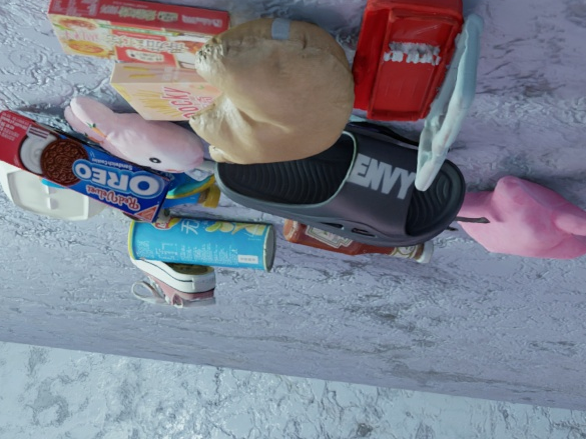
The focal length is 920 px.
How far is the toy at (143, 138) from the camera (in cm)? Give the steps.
Opposite edges: (64, 116), (204, 158)
Actual size parallel to the image plane ≈ 16.0 cm
Size in pixels = √((204 − 64)² + (158 − 116)²) = 146 px
Distance from the camera = focal length × actual size ÷ size in pixels = 920 × 16.0 ÷ 146 = 100.8 cm
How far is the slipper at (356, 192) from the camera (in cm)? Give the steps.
Opposite edges: (217, 163), (440, 233)
Actual size parallel to the image plane ≈ 24.2 cm
Size in pixels = √((440 − 217)² + (233 − 163)²) = 234 px
Distance from the camera = focal length × actual size ÷ size in pixels = 920 × 24.2 ÷ 234 = 95.1 cm
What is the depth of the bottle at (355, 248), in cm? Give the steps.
Opposite edges: (282, 232), (431, 255)
Actual size parallel to the image plane ≈ 20.3 cm
Size in pixels = √((431 − 282)² + (255 − 232)²) = 151 px
Distance from the camera = focal length × actual size ÷ size in pixels = 920 × 20.3 ÷ 151 = 123.7 cm
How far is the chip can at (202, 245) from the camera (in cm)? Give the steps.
Opposite edges: (128, 235), (275, 248)
Actual size parallel to the image plane ≈ 21.8 cm
Size in pixels = √((275 − 128)² + (248 − 235)²) = 148 px
Distance from the camera = focal length × actual size ÷ size in pixels = 920 × 21.8 ÷ 148 = 135.5 cm
